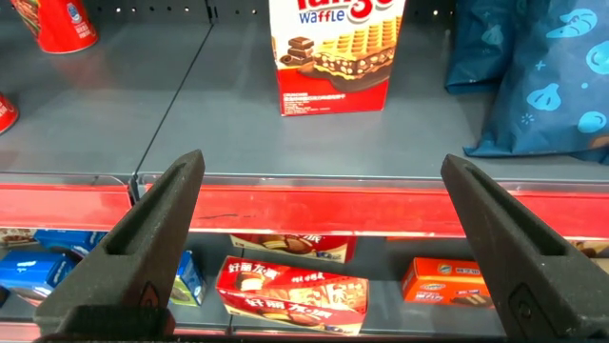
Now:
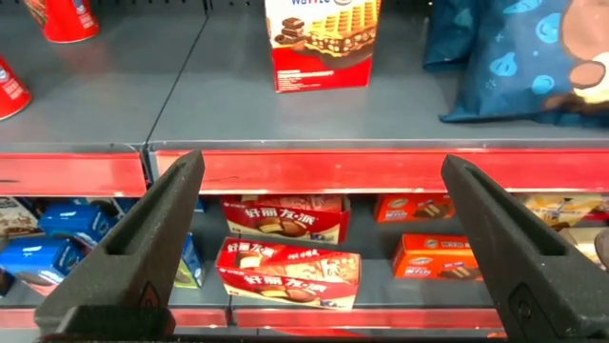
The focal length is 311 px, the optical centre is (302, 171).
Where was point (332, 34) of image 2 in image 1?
[345, 55]
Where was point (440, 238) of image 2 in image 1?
[454, 264]
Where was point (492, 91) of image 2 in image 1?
[529, 127]
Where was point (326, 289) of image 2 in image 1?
[331, 315]
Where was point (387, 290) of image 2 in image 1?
[396, 313]
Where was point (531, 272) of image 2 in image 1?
on the gripper
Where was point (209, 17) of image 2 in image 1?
[214, 26]
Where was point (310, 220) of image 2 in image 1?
[316, 239]
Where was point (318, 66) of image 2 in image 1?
[328, 89]
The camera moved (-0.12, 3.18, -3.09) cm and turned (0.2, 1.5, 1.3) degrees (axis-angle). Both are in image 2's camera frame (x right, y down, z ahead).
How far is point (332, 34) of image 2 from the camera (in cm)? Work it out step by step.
Match in image 1: (345, 55)
Lens distortion: small
Without the rotation = (345, 55) rotated by (-0.2, -1.5, -1.3) degrees = (334, 56)
Parallax in y = 56 - 34 = 22 px
Pixels from centre = 56 - 171 = -115 px
Depth = (focal length * move down - pixels from centre * move ahead) / parallax = (311 * 3.18 - (-115) * (-3.09)) / 22 = (988.98 - 355.35) / 22 = 633.63 / 22 = 28.8 cm
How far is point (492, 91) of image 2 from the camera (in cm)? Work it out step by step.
Match in image 1: (529, 127)
Lens distortion: small
Without the rotation = (529, 127) rotated by (-0.2, -1.5, -1.3) degrees = (516, 124)
Parallax in y = 124 - 91 = 33 px
Pixels from centre = 124 - 171 = -47 px
Depth = (focal length * move down - pixels from centre * move ahead) / parallax = (311 * 3.18 - (-47) * (-3.09)) / 33 = (988.98 - 145.23) / 33 = 843.75 / 33 = 25.6 cm
